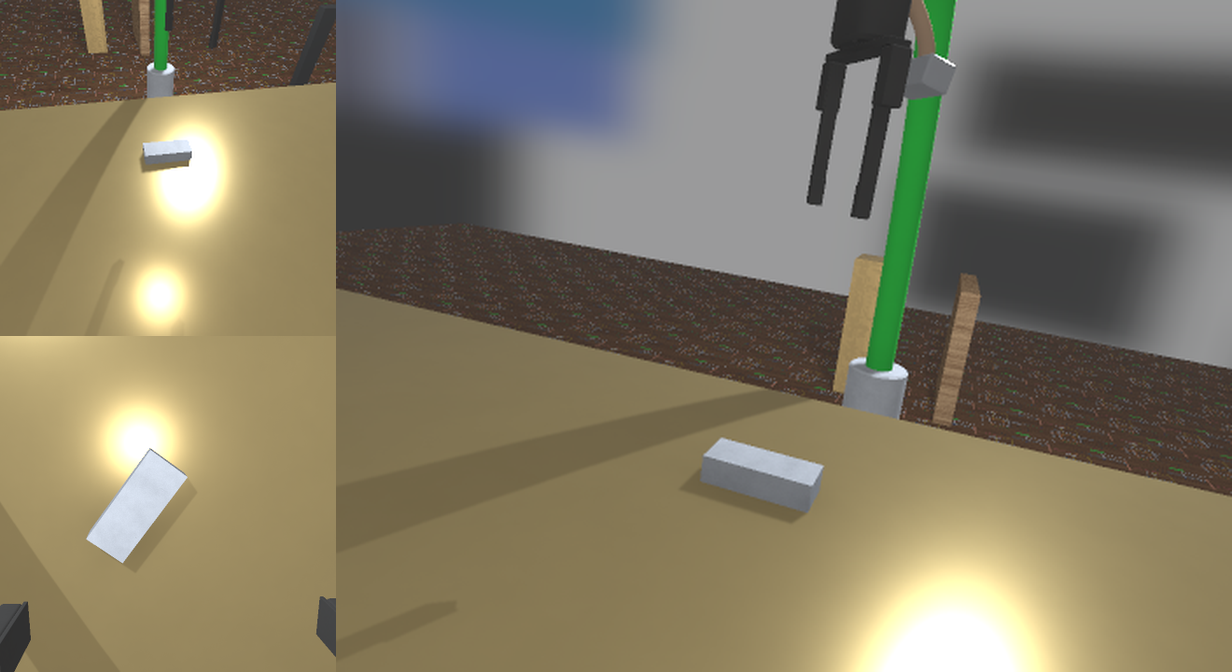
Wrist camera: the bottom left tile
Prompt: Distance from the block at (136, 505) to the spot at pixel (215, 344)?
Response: 6.6 inches

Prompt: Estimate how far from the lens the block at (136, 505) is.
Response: 13.6 inches

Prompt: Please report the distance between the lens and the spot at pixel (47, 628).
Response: 15.6 inches

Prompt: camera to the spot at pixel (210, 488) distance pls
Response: 14.7 inches

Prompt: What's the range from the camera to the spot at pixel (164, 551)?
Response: 15.2 inches

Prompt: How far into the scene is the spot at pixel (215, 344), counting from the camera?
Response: 13.5 inches

